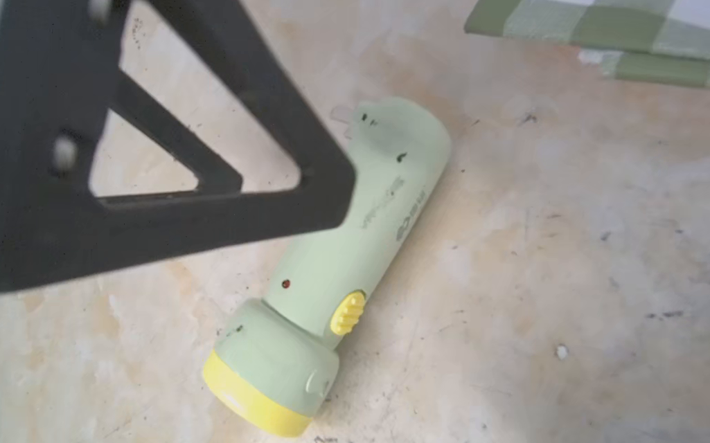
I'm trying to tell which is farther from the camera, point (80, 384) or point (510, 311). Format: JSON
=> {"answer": "point (80, 384)"}
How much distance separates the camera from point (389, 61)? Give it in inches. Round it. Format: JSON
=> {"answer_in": 9}
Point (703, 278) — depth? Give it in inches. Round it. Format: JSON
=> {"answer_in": 6}
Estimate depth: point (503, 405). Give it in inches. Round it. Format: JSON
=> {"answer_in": 6}
